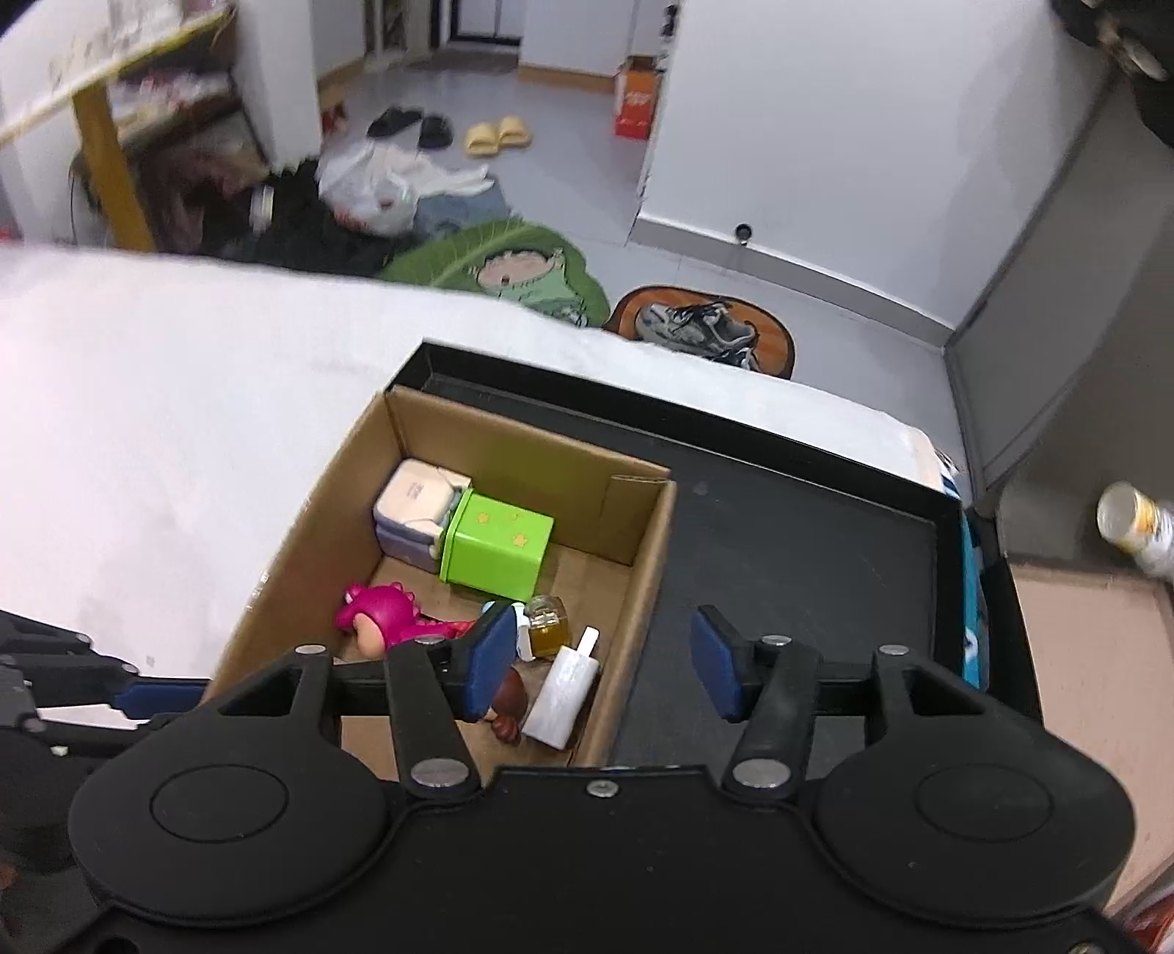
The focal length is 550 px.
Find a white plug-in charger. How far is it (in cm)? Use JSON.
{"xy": [572, 674], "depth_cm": 24.9}
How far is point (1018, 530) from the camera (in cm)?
44.4
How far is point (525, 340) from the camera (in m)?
0.428
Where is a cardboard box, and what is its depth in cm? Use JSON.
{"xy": [609, 505], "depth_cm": 28.7}
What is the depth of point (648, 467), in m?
0.258
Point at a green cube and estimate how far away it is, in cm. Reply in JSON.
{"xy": [495, 544], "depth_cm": 27.4}
